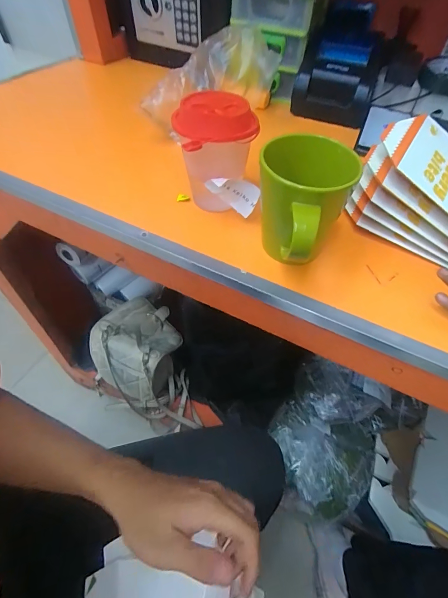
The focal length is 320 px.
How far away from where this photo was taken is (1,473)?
356 millimetres

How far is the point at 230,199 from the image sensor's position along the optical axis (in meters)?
0.355

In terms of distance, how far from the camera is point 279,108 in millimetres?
556

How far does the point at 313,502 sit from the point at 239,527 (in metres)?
0.588

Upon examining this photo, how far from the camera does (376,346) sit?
11.49 inches

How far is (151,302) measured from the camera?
97.2cm

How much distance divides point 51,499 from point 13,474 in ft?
0.482

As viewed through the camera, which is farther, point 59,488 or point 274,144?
point 59,488

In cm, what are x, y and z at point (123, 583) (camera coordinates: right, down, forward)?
(-11.2, 32.2, 40.4)

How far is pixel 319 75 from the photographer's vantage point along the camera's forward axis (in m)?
0.498

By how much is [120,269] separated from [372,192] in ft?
2.364

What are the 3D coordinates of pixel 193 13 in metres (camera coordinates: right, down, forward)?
(-0.056, -0.526, 0.554)

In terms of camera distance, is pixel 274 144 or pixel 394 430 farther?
pixel 394 430

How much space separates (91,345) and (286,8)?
0.868 meters

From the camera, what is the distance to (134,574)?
40.9 centimetres

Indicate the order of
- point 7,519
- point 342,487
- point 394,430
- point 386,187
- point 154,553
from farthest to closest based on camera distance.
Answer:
point 394,430 → point 342,487 → point 7,519 → point 386,187 → point 154,553

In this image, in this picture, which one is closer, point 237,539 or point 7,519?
point 237,539

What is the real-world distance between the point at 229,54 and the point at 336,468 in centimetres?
88.3

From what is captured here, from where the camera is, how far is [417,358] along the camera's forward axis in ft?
0.925

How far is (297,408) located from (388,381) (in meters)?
0.581

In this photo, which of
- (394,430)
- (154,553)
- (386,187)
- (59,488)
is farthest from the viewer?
(394,430)

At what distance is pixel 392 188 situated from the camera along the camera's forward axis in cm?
31.3

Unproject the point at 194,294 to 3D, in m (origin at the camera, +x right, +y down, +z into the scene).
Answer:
(-0.034, -0.008, 0.386)
